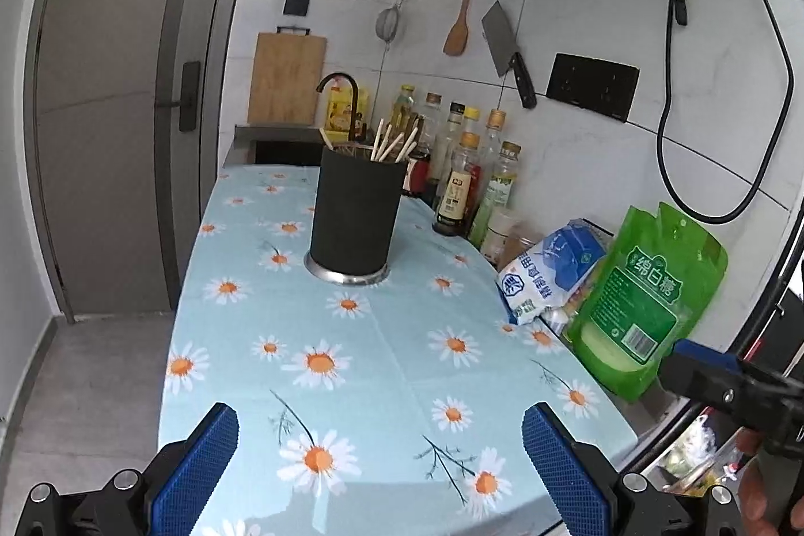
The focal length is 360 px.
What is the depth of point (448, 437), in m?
0.290
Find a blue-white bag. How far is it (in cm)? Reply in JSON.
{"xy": [549, 275], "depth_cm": 46.5}
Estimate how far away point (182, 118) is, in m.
1.049
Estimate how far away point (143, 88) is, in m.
0.915
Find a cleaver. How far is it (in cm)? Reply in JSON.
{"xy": [505, 56], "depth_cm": 54.4}
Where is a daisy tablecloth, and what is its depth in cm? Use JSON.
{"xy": [382, 361], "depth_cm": 35.3}
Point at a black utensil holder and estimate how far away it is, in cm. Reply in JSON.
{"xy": [356, 215], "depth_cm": 40.9}
